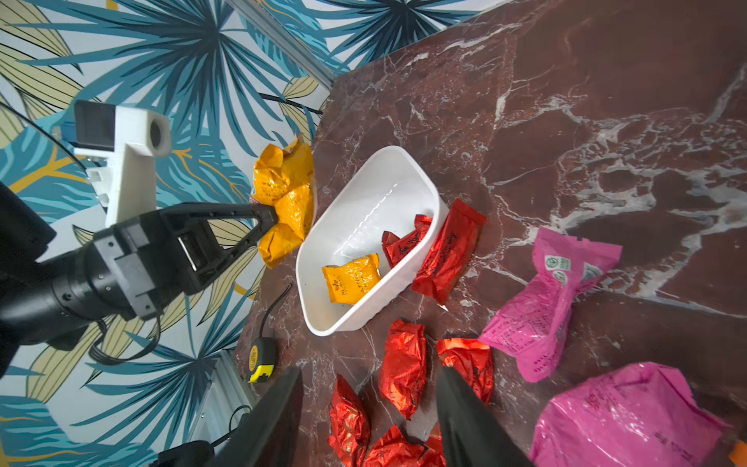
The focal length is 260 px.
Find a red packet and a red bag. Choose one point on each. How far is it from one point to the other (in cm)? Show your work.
Red packet: pixel (455, 244), depth: about 29.3 cm
Red bag: pixel (348, 438), depth: about 31.6 cm
Offset in the image plane: about 25.1 cm
Depth offset = 31.6 - 29.3 = 2.3 cm
Straight-line distance = sqrt(offset in the image plane^2 + depth offset^2) = sqrt(25.1^2 + 2.3^2) = 25.2 cm
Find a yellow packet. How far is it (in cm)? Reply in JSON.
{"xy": [351, 279], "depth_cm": 36.5}
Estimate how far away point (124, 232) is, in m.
0.175
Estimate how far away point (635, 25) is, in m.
0.258
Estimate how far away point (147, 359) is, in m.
0.570
